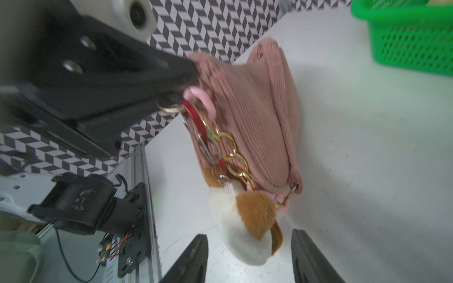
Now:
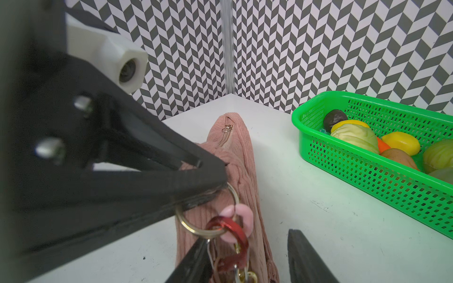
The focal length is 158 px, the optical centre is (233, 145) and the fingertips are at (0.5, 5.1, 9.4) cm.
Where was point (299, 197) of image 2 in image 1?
[360, 113]
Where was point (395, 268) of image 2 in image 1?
out of view
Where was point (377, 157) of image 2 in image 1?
out of view
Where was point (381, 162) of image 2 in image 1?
out of view
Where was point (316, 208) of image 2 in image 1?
[384, 121]
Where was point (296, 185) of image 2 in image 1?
[358, 99]
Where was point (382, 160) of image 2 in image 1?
out of view
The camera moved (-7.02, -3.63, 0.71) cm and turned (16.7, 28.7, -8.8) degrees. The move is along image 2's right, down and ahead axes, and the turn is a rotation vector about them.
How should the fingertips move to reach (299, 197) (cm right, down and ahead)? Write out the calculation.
Match in image 1: (360, 113)
Lens distortion: small
Corrected for the turn = (360, 113) rotated by (-16.7, -28.7, 8.8) degrees = (260, 172)
Parallax in x = 260 - 299 = -39 px
Pixels from centre = 260 - 233 = 27 px
Depth = (focal length * move right - pixels from centre * move ahead) / parallax = (158 * (-7.02) - 27 * 0.71) / (-39) = (-1109.16 - 19.17) / (-39) = -1128.33 / (-39) = 28.9 cm
Right of the camera ~ 11.9 cm
Down from the camera ~ 8.8 cm
From the fingertips = (right, down, depth) - fingertips = (11.9, 8.8, 28.9) - (0.5, 5.1, 9.4) = (11.4, 3.7, 19.5) cm
Is that point where the fingertips would close? no
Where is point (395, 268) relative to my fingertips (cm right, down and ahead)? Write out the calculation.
Match in image 1: out of view, so can't triangulate
Depth ~ 21.1 cm
Right of the camera ~ 21.6 cm
Down from the camera ~ 15.4 cm
From the fingertips = (right, down, depth) - fingertips = (21.6, 15.4, 21.1) - (0.5, 5.1, 9.4) = (21.1, 10.3, 11.7) cm
Is that point where the fingertips would close? no
